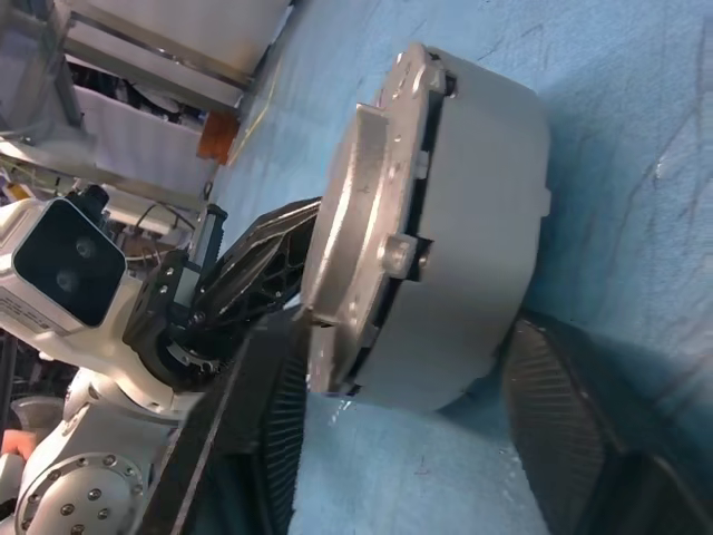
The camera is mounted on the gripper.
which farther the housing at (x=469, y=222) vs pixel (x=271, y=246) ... pixel (x=271, y=246)
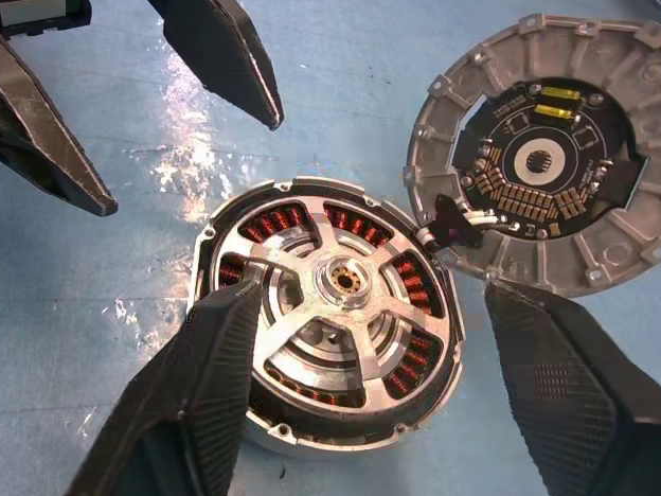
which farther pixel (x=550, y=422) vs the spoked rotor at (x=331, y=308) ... spoked rotor at (x=331, y=308)
